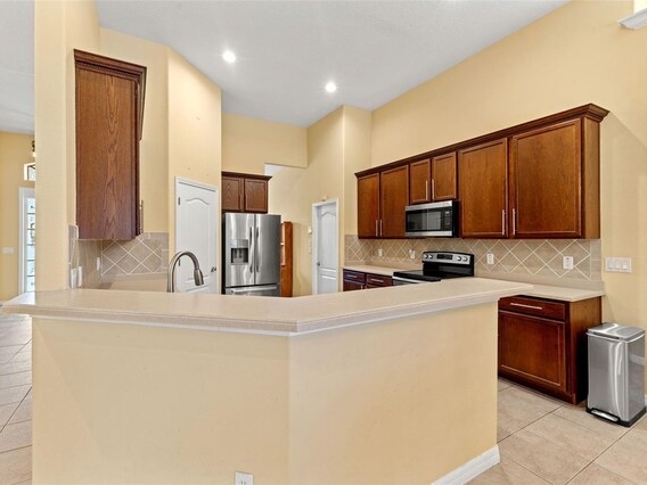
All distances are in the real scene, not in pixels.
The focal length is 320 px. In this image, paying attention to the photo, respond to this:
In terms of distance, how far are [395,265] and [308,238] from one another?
205 cm

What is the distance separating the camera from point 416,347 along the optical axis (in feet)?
4.86

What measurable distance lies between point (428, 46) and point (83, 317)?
4.01 meters

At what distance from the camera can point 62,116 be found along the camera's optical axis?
1687 millimetres

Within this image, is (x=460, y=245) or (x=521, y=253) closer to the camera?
(x=521, y=253)

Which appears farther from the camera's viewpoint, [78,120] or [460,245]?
[460,245]

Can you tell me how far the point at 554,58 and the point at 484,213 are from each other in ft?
5.16

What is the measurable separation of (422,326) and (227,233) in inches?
147

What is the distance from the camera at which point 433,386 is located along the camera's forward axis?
61.0 inches

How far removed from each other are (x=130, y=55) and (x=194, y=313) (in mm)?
3532

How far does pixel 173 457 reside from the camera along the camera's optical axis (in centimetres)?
131

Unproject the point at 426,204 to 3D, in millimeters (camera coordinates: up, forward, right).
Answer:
(476, 3997, 1289)

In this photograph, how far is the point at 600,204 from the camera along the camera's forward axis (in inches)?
108

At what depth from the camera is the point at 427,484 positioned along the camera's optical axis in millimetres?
1556

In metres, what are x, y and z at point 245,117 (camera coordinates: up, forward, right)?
(2.18, 5.64, -1.36)

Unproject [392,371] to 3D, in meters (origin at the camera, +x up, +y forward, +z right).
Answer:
(-0.57, 1.41, 0.30)

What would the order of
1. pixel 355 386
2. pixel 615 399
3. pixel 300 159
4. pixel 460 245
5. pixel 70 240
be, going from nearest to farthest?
pixel 355 386
pixel 70 240
pixel 615 399
pixel 460 245
pixel 300 159

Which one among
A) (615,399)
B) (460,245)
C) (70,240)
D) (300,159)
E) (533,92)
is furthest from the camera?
(300,159)

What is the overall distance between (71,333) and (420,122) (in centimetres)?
449

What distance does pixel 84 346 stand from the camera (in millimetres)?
1371

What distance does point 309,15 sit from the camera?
10.2 feet

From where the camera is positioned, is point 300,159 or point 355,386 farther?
point 300,159

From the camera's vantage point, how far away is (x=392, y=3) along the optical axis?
296 cm
